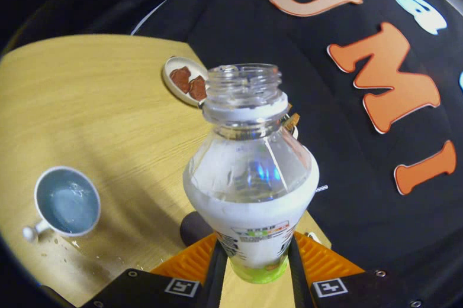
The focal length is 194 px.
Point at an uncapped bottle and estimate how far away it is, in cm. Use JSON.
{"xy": [251, 183], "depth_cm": 7.1}
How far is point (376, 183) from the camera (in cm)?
57.4
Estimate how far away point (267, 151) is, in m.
0.07
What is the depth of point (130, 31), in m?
0.60
